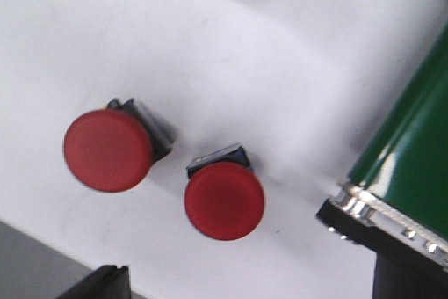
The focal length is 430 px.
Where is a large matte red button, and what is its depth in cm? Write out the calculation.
Pixel: (224, 195)
Endpoints: (184, 200), (264, 200)
Size in pixels = 264 - 184 = 80 px
Real size ≈ 3.7 cm
Depth = focal length × real size / size in pixels = 430 × 3.7 / 80 = 19.9 cm
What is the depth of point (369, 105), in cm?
26.7
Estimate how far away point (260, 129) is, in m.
0.27
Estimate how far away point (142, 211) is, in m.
0.27
